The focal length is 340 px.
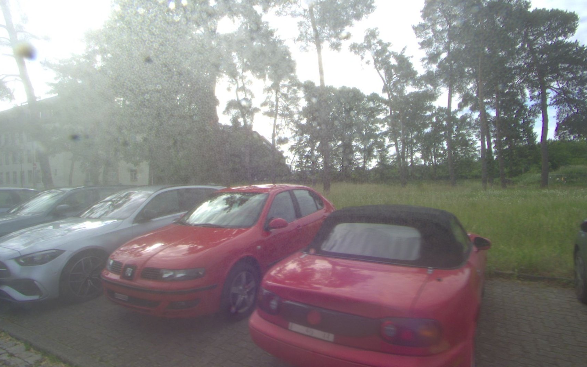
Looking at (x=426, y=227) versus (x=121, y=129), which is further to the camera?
(x=121, y=129)

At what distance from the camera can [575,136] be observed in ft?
122

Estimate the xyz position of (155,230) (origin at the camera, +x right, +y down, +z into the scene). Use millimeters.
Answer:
(-1828, 593, 4419)

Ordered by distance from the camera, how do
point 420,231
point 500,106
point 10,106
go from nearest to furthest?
point 420,231 < point 10,106 < point 500,106

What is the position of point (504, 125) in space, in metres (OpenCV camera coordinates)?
(27.86, -7.42, 45.77)

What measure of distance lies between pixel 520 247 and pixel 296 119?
50193 mm

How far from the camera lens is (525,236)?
6805 mm

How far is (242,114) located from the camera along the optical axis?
1361cm

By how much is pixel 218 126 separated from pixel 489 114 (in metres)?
43.6

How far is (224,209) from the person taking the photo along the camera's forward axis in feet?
19.0

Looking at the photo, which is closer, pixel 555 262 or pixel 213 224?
pixel 213 224

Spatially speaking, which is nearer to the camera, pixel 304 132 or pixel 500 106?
pixel 500 106

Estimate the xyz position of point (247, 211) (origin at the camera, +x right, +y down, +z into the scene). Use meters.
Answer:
(-0.79, 0.45, 5.73)

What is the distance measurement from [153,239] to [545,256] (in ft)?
18.6

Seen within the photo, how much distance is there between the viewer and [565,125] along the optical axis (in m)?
37.9

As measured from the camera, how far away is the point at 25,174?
60.4 meters

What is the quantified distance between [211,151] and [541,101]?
36490mm

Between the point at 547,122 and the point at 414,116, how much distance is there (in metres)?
18.0

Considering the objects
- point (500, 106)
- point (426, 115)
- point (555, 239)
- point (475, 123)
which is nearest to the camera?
point (555, 239)

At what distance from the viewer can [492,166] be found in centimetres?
4335

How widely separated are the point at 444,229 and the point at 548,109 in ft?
145

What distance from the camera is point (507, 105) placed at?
138 ft

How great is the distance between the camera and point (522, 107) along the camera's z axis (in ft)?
135
